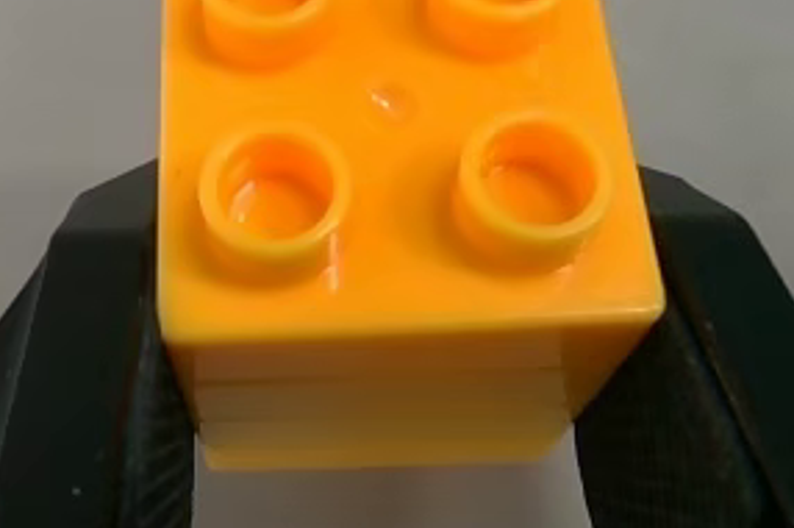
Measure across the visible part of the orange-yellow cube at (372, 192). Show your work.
Real size ≈ 3.2 cm
Opposite edges: (159, 203), (636, 180)
Apparent size = √((636 - 159)² + (203 - 180)²) = 478 px
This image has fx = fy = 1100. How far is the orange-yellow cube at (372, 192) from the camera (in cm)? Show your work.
Distance = focal length × real size / apparent size = 1100 × 3.2 / 478 = 7.4 cm
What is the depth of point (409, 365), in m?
0.07
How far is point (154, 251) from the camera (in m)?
0.08
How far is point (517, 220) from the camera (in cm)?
6.7
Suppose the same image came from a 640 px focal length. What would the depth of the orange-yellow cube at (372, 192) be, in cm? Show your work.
Distance = focal length × real size / apparent size = 640 × 3.2 / 478 = 4.3 cm
